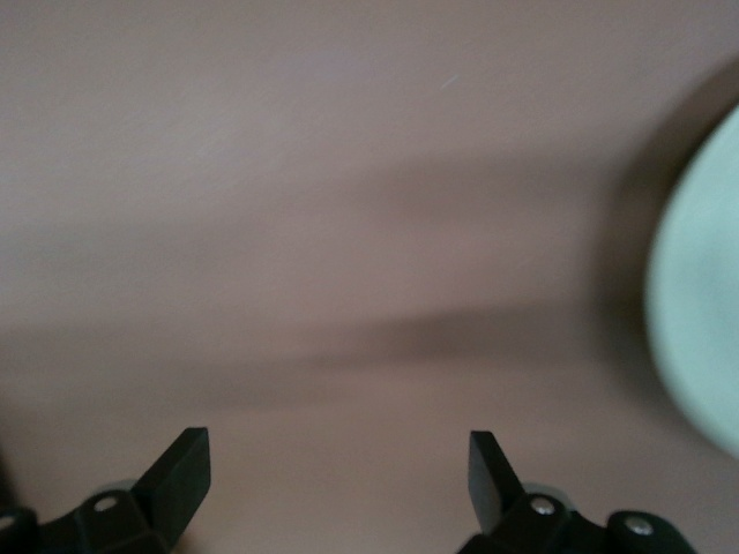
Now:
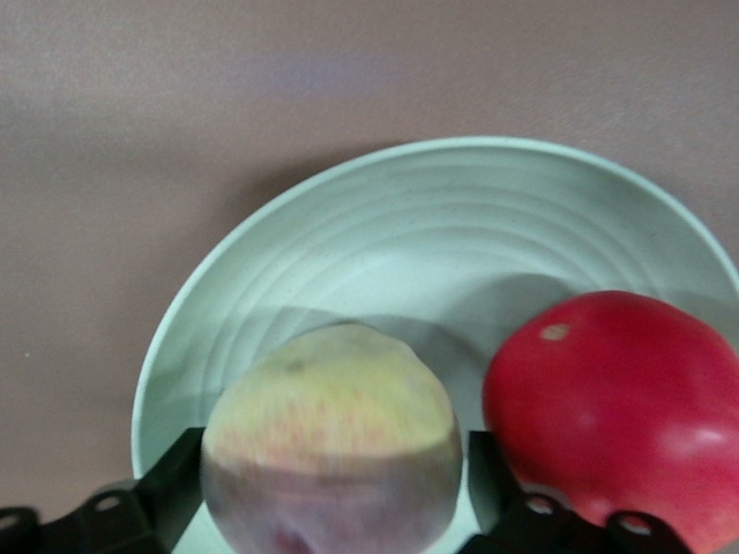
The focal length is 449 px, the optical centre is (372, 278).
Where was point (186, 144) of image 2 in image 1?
[642, 70]
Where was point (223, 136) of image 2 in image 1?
[670, 56]
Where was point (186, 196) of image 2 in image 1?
[642, 109]
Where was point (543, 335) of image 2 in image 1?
out of view
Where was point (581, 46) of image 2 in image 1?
out of view
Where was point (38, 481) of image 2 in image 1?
[531, 355]
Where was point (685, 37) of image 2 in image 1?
out of view
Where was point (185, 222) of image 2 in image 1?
[641, 128]
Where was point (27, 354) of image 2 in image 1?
[526, 256]
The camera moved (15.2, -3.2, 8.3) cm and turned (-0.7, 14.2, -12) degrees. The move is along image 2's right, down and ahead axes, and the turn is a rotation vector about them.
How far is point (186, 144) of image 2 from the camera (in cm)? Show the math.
Same point in image 1: (642, 70)
Lens distortion: small
With the camera's turn undone = (642, 70) rotated by (0.7, -14.2, 12) degrees = (541, 131)
Parallax in x = 541 - 186 = 355 px
Pixels from centre = 541 - 372 = 169 px
Depth = (focal length × move right - pixels from centre × move ahead) / parallax = (449 × 15.2 - 169 × 8.3) / 355 = (6824.8 - 1402.7) / 355 = 5422.1 / 355 = 15.3 cm
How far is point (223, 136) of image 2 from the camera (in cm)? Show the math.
Same point in image 1: (670, 56)
Lens distortion: small
With the camera's turn undone = (670, 56) rotated by (0.7, -14.2, 12) degrees = (565, 126)
Parallax in x = 565 - 223 = 342 px
Pixels from centre = 565 - 372 = 193 px
Depth = (focal length × move right - pixels from centre × move ahead) / parallax = (449 × 15.2 - 193 × 8.3) / 342 = (6824.8 - 1601.9) / 342 = 5222.9 / 342 = 15.3 cm
